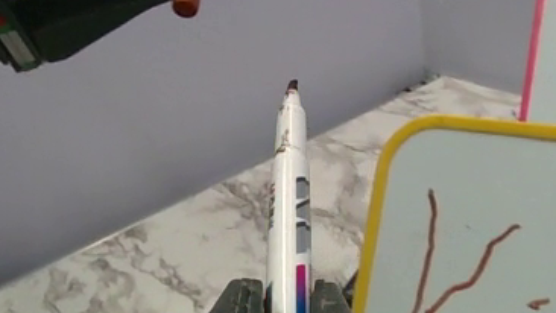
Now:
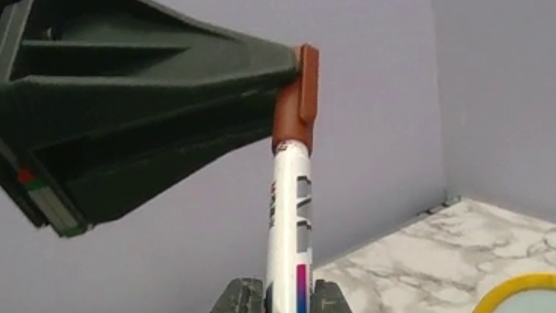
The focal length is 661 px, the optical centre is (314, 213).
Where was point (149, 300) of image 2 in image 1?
[142, 179]
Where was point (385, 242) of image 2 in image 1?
[363, 119]
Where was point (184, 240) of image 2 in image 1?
[171, 122]
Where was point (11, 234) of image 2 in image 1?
[7, 120]
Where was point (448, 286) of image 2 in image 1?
hidden
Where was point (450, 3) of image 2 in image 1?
out of view
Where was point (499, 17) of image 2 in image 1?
out of view
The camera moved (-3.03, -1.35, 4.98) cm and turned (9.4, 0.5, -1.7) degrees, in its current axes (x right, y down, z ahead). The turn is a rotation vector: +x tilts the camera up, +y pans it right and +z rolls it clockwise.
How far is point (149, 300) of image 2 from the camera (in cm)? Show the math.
Match in image 1: (142, 179)
Lens distortion: small
Corrected for the turn = (142, 179) rotated by (-9.4, -0.5, 1.7) degrees = (135, 283)
Disparity in y = 283 − 300 = -17 px
Pixels from centre = 283 − 213 = 70 px
Depth = (focal length × move down − pixels from centre × move ahead) ÷ disparity = (661 × (-1.35) − 70 × 4.98) ÷ (-17) = (-892.35 − 348.6) ÷ (-17) = -1240.95 ÷ (-17) = 73.0 cm
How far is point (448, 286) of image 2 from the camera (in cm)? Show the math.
Match in image 1: hidden, so can't triangulate
Depth by eye ≈ 69.0 cm
